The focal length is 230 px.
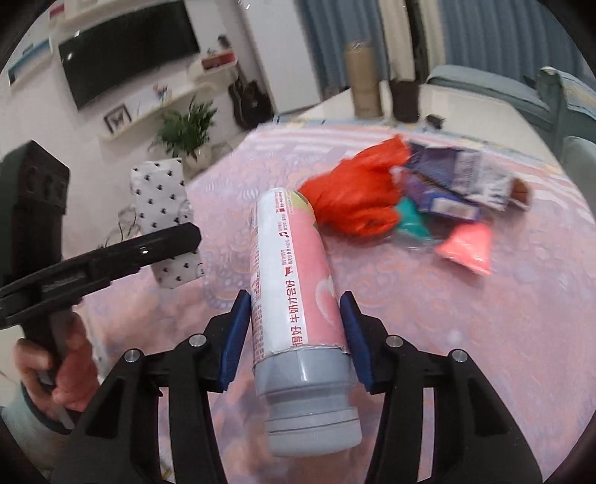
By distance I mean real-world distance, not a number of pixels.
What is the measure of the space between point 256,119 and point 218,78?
1.872 ft

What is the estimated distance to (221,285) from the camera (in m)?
0.215

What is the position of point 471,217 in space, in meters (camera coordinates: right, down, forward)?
(0.155, -0.021, 0.161)

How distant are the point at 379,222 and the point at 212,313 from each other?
0.169 m

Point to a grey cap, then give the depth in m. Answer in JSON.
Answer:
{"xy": [314, 433], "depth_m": 0.062}

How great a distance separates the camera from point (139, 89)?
1.102 metres

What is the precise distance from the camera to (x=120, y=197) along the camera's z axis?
1317 millimetres

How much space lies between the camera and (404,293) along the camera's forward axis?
0.166 metres

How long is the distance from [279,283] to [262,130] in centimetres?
54.4

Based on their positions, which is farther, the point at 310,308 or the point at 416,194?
the point at 416,194

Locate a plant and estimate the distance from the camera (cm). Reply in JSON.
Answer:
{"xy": [186, 130], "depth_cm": 127.9}

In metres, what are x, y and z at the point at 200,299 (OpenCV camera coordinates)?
(-0.095, 0.057, 0.207)

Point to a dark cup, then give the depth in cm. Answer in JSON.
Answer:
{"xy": [404, 99], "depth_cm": 38.2}

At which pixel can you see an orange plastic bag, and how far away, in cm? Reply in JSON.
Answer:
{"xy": [358, 194], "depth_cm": 18.5}

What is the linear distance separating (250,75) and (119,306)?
2.293 m

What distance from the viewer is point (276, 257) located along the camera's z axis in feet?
0.401

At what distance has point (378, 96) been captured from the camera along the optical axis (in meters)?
0.416

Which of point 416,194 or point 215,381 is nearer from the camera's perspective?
point 215,381

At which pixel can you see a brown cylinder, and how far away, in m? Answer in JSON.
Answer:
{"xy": [363, 82], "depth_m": 0.392}

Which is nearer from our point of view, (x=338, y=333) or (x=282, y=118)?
(x=338, y=333)

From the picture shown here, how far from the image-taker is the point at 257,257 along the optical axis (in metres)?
0.129

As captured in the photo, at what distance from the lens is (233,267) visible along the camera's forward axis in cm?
22.8
